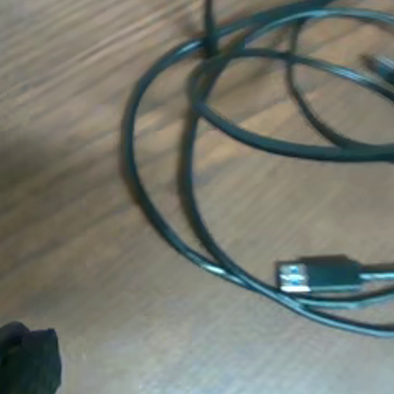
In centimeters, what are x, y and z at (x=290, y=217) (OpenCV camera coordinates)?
(4.8, 1.0, 27.0)

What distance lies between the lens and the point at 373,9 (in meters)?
0.318

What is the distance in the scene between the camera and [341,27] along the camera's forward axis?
12.21 inches

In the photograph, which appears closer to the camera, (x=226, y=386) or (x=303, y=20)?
(x=226, y=386)

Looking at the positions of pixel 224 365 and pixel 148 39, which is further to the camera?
pixel 148 39

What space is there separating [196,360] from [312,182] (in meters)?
0.105

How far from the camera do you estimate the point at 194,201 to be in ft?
0.865

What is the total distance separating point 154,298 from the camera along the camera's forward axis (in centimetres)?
24.9

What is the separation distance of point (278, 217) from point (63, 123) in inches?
4.54

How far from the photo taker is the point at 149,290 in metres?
0.250

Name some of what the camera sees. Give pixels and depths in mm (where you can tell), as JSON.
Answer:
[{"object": "thin black cable", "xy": [331, 156]}, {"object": "small flat black plug", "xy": [320, 273], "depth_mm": 259}]

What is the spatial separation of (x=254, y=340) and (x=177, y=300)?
0.130 ft

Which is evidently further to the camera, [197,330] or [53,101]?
[53,101]

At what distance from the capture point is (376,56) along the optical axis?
0.308 metres

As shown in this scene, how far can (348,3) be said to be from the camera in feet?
1.037

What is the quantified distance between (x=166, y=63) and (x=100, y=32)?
0.127ft

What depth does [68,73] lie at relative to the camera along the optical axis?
0.903ft

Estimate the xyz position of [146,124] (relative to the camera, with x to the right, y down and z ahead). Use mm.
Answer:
(-25, -36, 273)
